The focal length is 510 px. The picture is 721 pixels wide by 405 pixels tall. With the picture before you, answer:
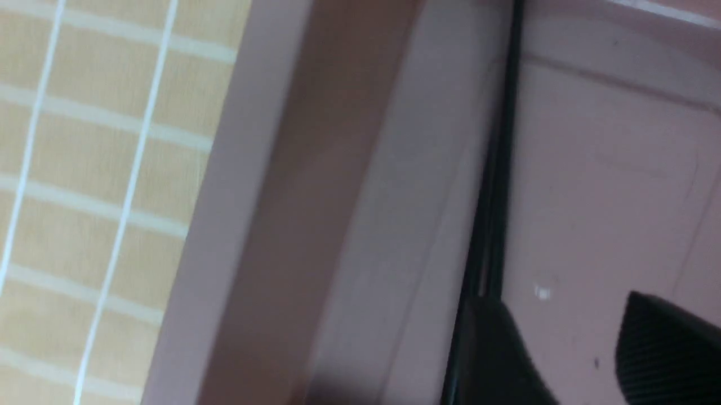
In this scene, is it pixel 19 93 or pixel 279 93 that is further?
pixel 19 93

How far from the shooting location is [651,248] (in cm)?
21.1

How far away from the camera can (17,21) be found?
0.233 meters

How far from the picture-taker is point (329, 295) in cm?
22.5

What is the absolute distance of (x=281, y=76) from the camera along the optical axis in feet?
0.461

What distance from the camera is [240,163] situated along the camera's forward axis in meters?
0.143

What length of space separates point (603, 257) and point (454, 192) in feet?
0.221

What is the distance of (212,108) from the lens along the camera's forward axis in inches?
8.88

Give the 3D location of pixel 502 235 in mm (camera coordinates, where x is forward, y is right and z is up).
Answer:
(215, 59, -12)

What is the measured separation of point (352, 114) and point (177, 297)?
9.0 centimetres

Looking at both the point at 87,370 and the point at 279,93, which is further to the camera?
the point at 87,370

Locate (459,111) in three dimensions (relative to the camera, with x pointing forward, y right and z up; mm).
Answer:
(215, 41, 41)

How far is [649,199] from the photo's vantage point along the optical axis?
8.26 inches

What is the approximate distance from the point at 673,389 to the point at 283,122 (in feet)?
0.363

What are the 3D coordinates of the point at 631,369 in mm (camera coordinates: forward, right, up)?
(107, 56, -34)

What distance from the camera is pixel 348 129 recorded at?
19.2cm

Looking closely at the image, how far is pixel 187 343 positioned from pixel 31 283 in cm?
14.0

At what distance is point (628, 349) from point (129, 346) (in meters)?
0.213

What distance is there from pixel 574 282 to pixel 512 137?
66 millimetres

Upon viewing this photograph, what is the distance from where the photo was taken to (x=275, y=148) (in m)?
0.145

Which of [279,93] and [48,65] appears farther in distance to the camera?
[48,65]
